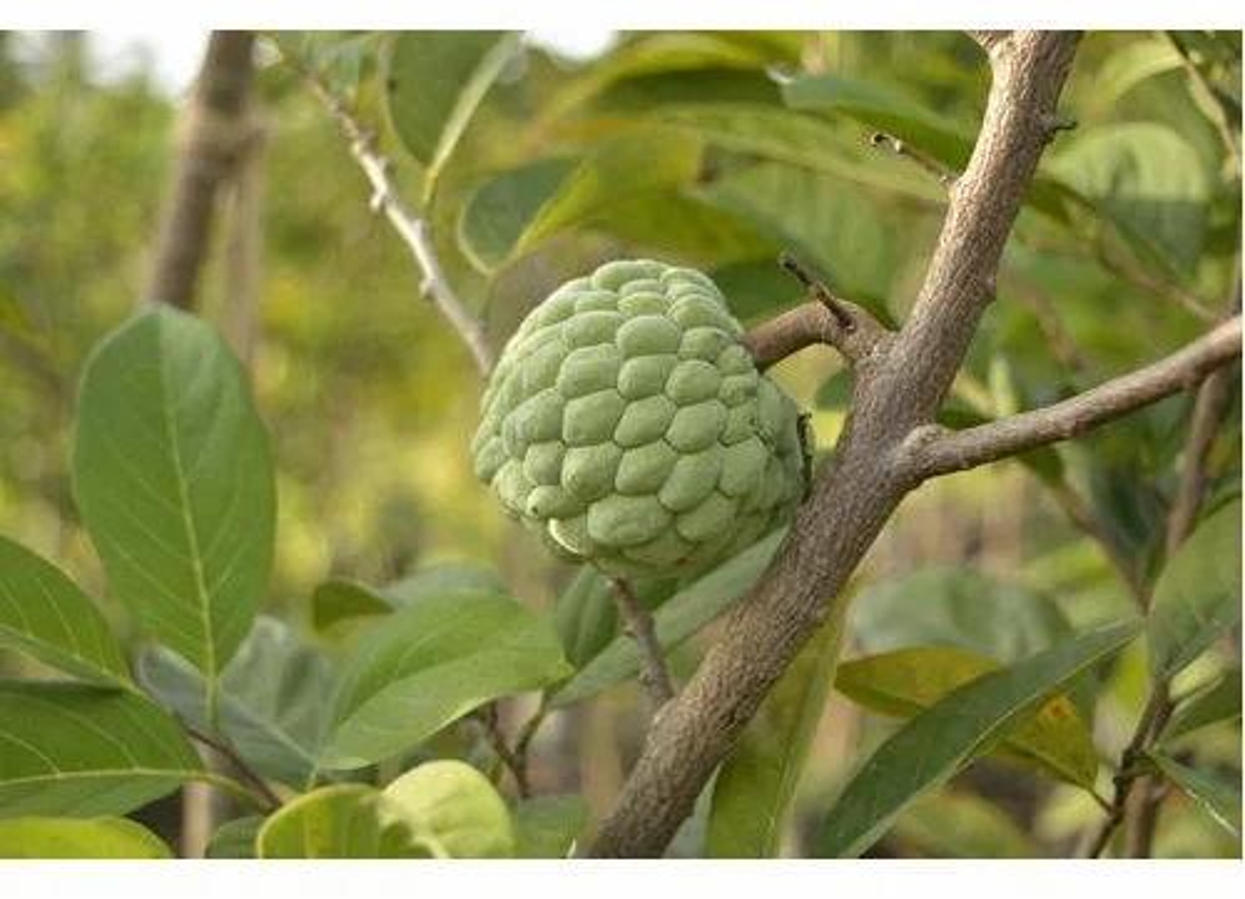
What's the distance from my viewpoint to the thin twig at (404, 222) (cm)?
Depth: 83.2 cm.
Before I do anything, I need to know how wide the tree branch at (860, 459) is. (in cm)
Best guess: 1.8 cm.
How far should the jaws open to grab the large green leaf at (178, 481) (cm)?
roughly 5.1 cm
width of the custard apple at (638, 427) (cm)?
About 7.8 cm, judging by the image.
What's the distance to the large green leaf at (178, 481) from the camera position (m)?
It's roughly 0.755 m from the lens.
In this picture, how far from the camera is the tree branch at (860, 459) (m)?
Looks like 0.664 m.
